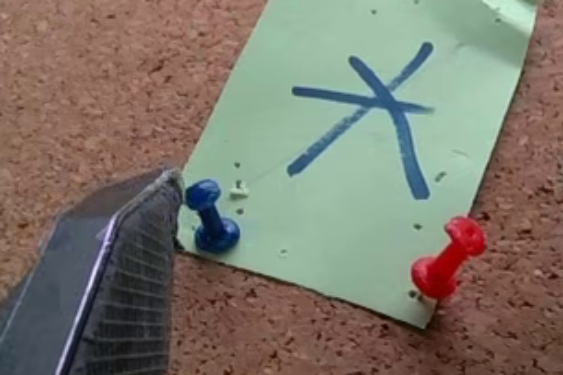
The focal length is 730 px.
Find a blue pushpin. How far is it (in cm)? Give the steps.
Location: (209, 218)
Opposite edges: (193, 183), (224, 252)
Size in pixels = sqrt((224 - 193)^2 + (252 - 183)^2) = 76 px
True size: about 1.3 cm
Distance = focal length * true size / size in pixels = 730 * 1.3 / 76 = 12.5 cm
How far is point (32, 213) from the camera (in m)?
0.136
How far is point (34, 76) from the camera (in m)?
0.161
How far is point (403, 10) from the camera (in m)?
0.150
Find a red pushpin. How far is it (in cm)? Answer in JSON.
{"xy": [443, 261], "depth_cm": 10.4}
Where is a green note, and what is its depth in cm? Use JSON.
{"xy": [371, 130], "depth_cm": 13.3}
